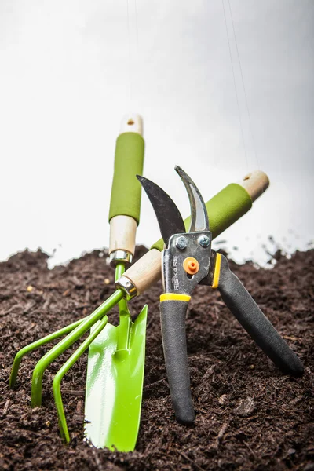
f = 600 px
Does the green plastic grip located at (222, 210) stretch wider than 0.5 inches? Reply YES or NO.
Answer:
YES
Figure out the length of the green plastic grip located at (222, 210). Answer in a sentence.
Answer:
At full length, the green plastic grip located at (222, 210) measures close to 3.7 inches.
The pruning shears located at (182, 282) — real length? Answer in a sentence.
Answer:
Tip to tip, the pruning shears located at (182, 282) measure about 7.6 inches.
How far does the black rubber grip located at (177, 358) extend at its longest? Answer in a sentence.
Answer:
Based on the photo, the length of the black rubber grip located at (177, 358) is estimated at 3.4 inches.
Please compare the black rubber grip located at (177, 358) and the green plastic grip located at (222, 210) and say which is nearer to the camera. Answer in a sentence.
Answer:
Weighing the black rubber grip located at (177, 358) against the green plastic grip located at (222, 210) for camera distance, the nearer is the black rubber grip.
